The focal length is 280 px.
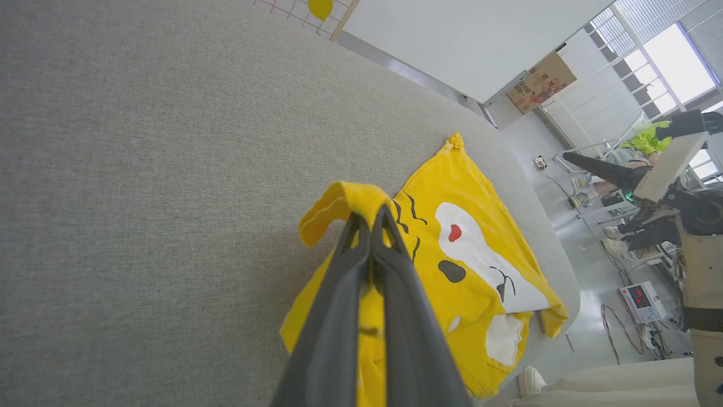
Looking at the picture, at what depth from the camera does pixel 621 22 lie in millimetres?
2479

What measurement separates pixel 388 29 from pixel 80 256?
4.022ft

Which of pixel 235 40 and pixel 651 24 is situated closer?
pixel 235 40

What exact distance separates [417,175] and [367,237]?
25.5 centimetres

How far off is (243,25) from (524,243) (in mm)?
471

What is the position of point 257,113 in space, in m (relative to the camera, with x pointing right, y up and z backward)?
(-0.088, 0.069, -0.236)

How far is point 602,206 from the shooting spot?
2.441 metres

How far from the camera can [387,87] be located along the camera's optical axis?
0.418 metres

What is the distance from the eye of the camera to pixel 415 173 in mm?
330

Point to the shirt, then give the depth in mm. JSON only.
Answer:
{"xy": [445, 175], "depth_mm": 367}

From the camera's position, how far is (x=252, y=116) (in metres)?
0.231

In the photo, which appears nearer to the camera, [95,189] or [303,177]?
[95,189]

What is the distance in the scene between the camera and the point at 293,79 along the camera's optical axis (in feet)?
0.943

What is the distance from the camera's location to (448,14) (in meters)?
1.113

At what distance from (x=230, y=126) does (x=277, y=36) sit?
16.5 centimetres

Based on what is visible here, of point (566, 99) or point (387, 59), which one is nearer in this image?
point (387, 59)

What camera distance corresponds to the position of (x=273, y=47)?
0.975 feet

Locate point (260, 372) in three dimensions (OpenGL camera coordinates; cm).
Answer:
(-5.9, -10.6, -15.9)
